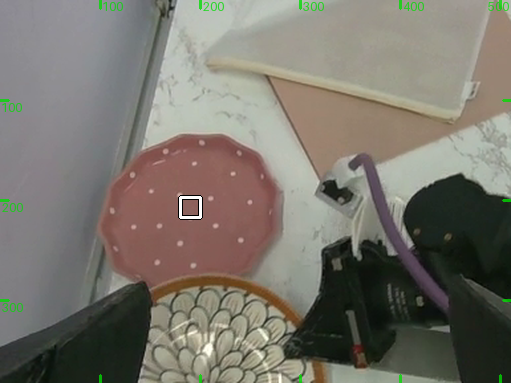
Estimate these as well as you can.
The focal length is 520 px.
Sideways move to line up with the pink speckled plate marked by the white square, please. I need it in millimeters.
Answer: 121 left
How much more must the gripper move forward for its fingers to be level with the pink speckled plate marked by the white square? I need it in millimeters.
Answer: 300
